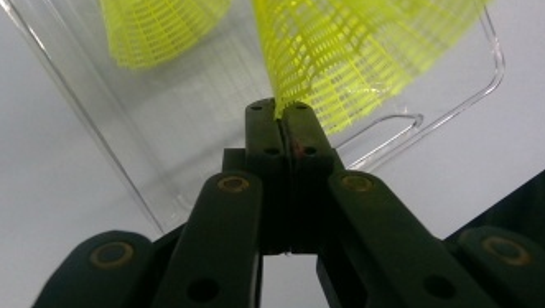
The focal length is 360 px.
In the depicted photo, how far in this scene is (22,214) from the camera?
181 millimetres

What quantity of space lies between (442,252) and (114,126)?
0.563 ft

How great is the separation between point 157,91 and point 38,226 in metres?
0.096

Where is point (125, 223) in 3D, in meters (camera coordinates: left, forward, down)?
(0.082, 0.196, 0.039)

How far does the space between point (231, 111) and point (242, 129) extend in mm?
12

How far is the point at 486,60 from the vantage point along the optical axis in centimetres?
24.5

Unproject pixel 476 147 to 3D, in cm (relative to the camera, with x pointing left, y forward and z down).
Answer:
(-14.2, 25.4, -0.5)

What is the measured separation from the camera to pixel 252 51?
20.1 centimetres

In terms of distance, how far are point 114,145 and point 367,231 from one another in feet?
0.527

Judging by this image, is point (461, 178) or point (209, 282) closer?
point (209, 282)

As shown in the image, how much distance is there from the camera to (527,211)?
31.8 centimetres

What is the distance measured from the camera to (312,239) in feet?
0.303

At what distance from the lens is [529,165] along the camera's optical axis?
0.269m

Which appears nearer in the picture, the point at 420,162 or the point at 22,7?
the point at 22,7

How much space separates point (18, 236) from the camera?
0.182 m

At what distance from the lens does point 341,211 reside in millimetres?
73

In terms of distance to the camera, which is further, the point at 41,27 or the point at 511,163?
the point at 511,163

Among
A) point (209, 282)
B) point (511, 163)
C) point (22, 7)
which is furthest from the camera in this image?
point (511, 163)

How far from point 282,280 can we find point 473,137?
0.163 meters

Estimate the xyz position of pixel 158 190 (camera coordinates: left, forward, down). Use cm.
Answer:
(6.4, 19.8, 2.0)

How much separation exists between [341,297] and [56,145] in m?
0.168

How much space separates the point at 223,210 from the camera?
71 mm

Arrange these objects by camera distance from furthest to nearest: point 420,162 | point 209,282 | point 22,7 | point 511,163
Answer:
1. point 511,163
2. point 420,162
3. point 22,7
4. point 209,282
